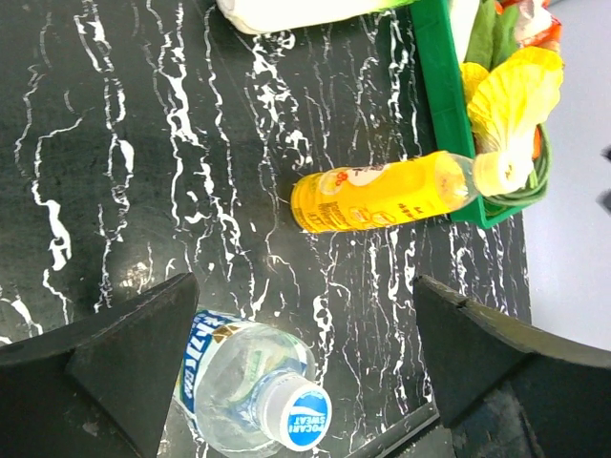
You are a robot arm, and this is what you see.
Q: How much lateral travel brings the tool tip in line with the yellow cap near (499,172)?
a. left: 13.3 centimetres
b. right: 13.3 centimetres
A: b.
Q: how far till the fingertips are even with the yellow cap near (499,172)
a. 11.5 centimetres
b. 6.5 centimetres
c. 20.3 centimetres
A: a.
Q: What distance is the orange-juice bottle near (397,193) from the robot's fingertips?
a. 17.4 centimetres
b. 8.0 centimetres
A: a.
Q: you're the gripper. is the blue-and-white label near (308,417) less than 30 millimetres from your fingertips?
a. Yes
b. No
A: b.
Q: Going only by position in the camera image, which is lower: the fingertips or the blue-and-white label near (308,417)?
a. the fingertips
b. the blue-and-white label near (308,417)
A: b.
